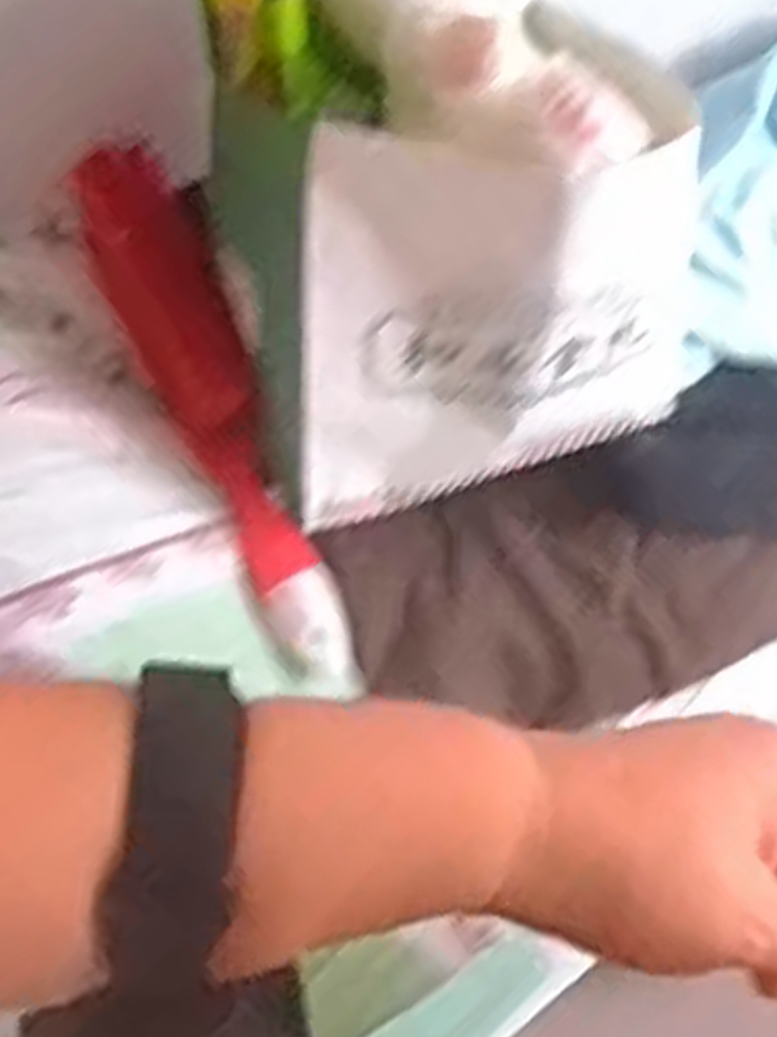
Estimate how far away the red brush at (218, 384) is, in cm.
71.5
